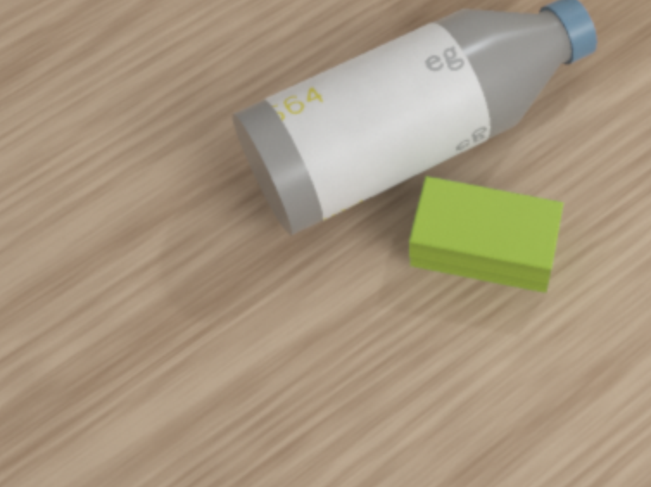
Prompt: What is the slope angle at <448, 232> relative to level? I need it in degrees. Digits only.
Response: 0

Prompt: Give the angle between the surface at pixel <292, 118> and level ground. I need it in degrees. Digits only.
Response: 3

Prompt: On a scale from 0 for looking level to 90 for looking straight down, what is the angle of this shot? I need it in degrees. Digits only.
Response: 63

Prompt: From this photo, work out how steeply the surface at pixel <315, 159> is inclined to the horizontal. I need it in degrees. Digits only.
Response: 38

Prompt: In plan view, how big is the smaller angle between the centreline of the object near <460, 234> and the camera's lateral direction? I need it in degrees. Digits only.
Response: 15

